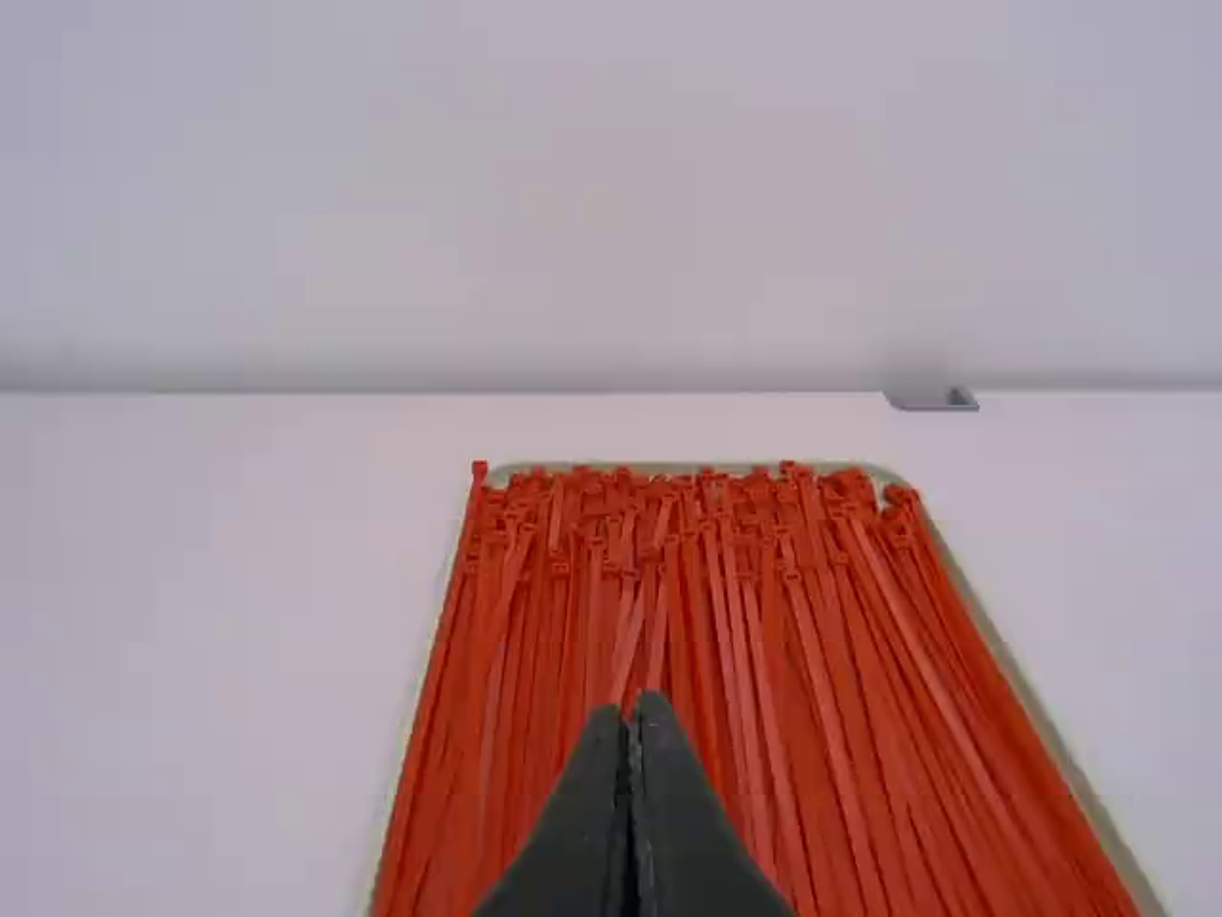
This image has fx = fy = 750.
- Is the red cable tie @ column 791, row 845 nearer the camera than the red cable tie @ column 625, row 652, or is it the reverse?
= red cable tie @ column 791, row 845
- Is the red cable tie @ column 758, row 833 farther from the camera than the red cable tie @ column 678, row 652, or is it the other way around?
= red cable tie @ column 678, row 652
